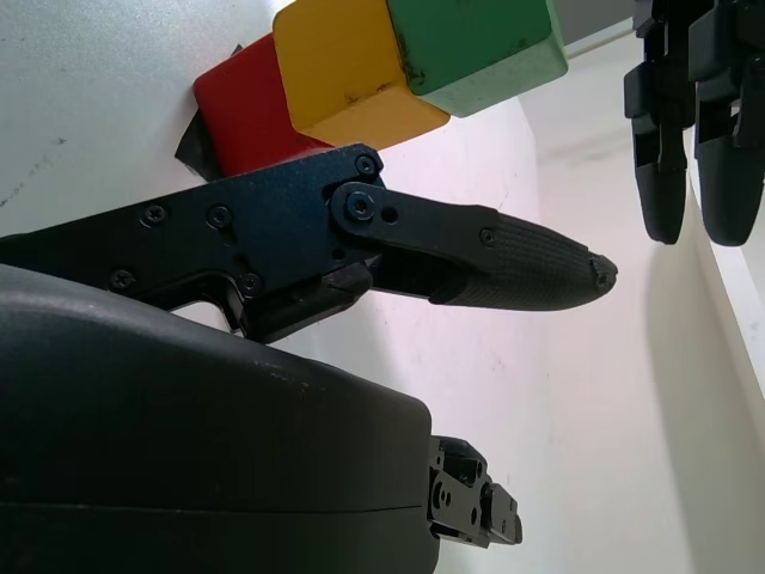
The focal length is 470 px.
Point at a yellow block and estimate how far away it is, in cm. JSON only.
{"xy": [347, 86], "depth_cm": 16.4}
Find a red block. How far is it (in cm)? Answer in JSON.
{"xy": [240, 95], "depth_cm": 19.1}
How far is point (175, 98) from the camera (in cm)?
19.1
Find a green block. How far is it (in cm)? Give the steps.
Location: (473, 54)
Endpoints: (402, 58), (564, 58)
Apparent size = 564 - 402 = 162 px
True size: about 5.4 cm
Depth = focal length * true size / apparent size = 470 * 5.4 / 162 = 15.7 cm
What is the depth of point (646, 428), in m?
0.62
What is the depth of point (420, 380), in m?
0.32
